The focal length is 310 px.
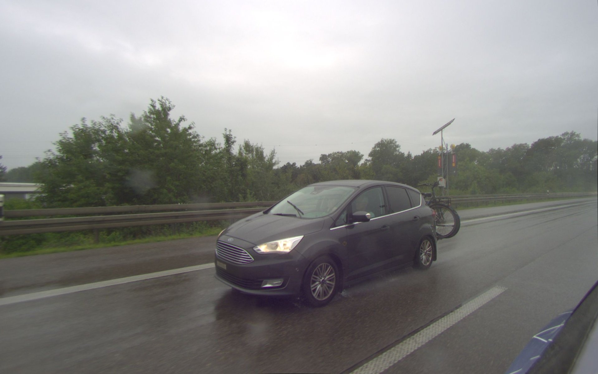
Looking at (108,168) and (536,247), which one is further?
(108,168)

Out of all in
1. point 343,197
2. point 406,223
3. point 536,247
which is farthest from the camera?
point 536,247

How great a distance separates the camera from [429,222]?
18.2 ft

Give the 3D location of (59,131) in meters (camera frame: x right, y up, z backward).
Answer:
(-11.62, 2.44, -15.26)

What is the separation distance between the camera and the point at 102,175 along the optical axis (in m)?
13.7

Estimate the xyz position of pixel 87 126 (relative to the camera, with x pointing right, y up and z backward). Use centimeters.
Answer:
(-960, 251, -1427)

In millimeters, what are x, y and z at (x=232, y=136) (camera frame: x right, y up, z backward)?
(-4170, 3024, -20556)

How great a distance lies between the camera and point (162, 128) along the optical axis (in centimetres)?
1348

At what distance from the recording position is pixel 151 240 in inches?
325

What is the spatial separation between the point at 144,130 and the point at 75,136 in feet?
10.1

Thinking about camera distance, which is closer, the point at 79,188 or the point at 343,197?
the point at 343,197

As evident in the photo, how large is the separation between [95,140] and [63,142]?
2344 millimetres

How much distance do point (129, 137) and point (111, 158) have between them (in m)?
2.64

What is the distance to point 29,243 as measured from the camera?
966 cm

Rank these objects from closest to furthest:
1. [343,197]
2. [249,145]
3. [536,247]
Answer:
[343,197] → [536,247] → [249,145]

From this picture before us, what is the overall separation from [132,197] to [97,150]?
8.38 feet

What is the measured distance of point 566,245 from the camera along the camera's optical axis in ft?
25.4

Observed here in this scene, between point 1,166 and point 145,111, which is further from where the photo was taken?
point 1,166

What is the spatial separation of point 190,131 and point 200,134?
9.91 feet

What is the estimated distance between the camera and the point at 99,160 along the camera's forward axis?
48.4 feet

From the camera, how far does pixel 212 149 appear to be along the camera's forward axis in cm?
1715

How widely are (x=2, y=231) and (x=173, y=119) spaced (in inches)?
310

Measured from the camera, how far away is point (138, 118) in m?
14.7
